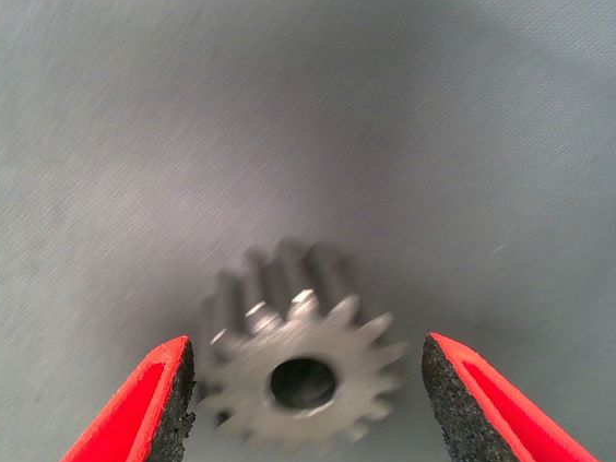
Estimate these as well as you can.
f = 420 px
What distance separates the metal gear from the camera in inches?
3.7 in.
